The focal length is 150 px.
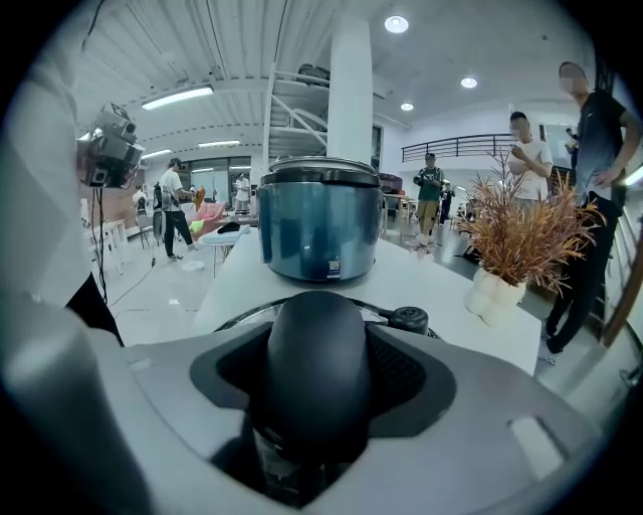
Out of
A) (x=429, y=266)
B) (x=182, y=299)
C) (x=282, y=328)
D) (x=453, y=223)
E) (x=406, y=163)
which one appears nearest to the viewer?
(x=282, y=328)

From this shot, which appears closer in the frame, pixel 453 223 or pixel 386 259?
pixel 386 259

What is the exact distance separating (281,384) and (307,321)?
0.139 feet

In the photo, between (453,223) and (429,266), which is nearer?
(429,266)

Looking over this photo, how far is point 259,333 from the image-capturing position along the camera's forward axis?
3.40 inches

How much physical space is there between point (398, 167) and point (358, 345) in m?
7.93

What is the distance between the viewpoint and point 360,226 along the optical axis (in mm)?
236

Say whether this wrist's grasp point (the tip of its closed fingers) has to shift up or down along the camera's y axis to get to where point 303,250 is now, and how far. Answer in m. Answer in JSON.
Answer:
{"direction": "up", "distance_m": 0.056}

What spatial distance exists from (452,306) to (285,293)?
1.024 ft

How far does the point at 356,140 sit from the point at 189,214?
421.8cm

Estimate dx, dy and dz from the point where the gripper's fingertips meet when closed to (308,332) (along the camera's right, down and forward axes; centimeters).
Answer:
(-0.1, -0.2, -1.6)

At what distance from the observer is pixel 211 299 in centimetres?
23.6

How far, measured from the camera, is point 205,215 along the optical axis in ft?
8.29

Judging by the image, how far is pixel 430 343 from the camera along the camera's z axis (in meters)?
0.07

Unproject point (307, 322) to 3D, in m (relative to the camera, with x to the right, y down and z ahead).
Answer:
(-0.009, 0.047, 0.097)

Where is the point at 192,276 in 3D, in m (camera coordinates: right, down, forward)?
(-1.675, 0.305, 1.620)

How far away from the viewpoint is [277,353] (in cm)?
8.0

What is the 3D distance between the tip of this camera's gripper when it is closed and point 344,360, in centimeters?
3.6

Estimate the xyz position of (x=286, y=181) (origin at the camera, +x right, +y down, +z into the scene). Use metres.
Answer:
(-0.051, -0.104, 0.209)

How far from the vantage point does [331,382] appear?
6.8cm

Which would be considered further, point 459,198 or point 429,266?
point 459,198

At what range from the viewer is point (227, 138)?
343.8 cm

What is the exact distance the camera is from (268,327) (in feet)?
0.32

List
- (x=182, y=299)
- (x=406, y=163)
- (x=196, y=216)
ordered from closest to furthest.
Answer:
1. (x=182, y=299)
2. (x=196, y=216)
3. (x=406, y=163)

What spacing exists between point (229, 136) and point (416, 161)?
722.1cm

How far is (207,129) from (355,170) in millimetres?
5252

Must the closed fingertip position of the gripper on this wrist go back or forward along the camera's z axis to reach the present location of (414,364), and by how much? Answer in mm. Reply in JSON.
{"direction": "back", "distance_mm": 49}
